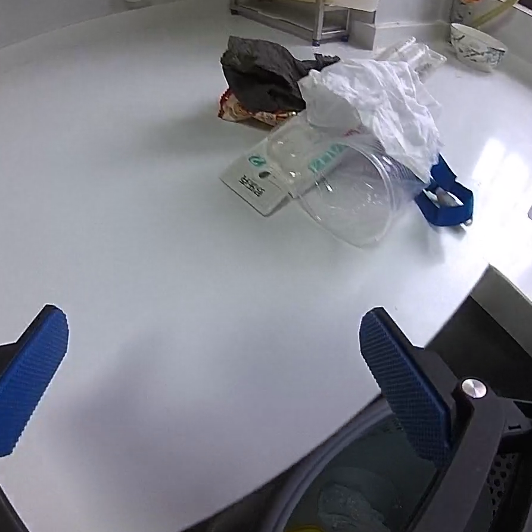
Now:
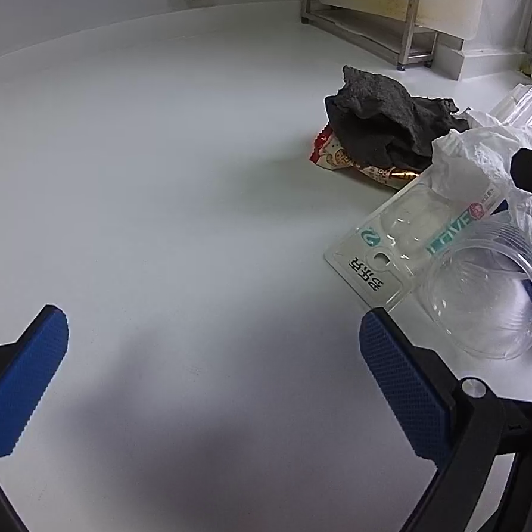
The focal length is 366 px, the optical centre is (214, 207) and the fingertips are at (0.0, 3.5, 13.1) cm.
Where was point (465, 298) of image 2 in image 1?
[343, 201]
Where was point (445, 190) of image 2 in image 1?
[316, 119]
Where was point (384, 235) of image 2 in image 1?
[269, 159]
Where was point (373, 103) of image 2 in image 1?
[250, 59]
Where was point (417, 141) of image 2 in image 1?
[296, 87]
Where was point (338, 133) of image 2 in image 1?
[234, 90]
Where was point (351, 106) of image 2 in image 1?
[232, 64]
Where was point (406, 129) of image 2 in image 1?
[281, 77]
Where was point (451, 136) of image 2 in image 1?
[310, 74]
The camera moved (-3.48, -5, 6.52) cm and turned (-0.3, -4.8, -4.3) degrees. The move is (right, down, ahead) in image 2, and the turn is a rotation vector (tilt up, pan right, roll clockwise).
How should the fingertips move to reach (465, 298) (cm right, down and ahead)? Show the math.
Same point in image 1: (343, 201)
Lens distortion: too large to triangulate
Depth ≈ 16.8 cm
Right of the camera ≈ 14.3 cm
Down from the camera ≈ 5.2 cm
Offset = (right, down, depth) − fingertips = (14.3, 5.2, 16.8) − (0.0, 3.5, 13.1) = (14.3, 1.7, 3.7) cm
Would closing now pinch that exact spot? no
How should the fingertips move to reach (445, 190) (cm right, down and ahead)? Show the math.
Same point in image 1: (316, 119)
Lens distortion: too large to triangulate
Depth ≈ 17.5 cm
Right of the camera ≈ 12.9 cm
Down from the camera ≈ -1.0 cm
Offset = (right, down, depth) − fingertips = (12.9, -1.0, 17.5) − (0.0, 3.5, 13.1) = (12.9, -4.5, 4.4) cm
Would closing now pinch that exact spot? no
